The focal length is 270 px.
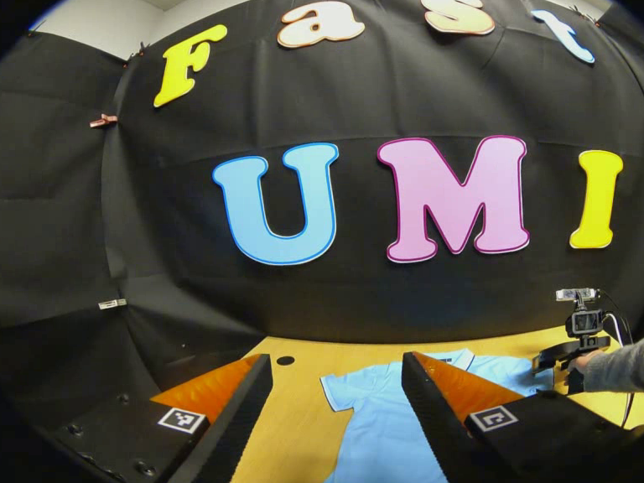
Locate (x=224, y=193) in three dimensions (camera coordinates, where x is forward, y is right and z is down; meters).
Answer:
(0.659, -0.257, -0.141)

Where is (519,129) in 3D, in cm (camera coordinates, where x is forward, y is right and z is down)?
(44.6, 45.5, -29.5)

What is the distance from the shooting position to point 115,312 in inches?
25.91

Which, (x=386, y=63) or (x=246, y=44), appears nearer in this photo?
(x=386, y=63)

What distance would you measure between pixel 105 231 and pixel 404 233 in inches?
35.14

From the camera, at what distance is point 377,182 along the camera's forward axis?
56.7 centimetres

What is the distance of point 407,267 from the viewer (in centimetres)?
61.3

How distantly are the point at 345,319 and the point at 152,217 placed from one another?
2.284 ft

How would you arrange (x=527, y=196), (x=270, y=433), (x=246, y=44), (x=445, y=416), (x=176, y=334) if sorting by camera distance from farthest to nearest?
(x=176, y=334) > (x=246, y=44) > (x=527, y=196) > (x=270, y=433) > (x=445, y=416)

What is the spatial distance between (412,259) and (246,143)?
20.23 inches

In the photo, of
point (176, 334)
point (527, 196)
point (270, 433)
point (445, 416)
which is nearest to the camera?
point (445, 416)

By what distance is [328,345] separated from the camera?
79.0 cm

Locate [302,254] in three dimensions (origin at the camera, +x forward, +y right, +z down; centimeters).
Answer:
(66.1, -4.9, 3.7)

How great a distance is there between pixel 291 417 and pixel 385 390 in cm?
22.6

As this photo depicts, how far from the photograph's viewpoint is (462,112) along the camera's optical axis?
0.477 m

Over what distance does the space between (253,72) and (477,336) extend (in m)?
1.052

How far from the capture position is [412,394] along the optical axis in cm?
11.3

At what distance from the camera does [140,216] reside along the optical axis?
0.733m

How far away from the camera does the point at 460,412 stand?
7.0 centimetres

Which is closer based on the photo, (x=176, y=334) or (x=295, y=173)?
(x=295, y=173)

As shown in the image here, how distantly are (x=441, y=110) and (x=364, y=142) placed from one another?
20.0 centimetres

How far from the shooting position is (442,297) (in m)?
0.621

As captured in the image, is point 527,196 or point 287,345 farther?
point 287,345
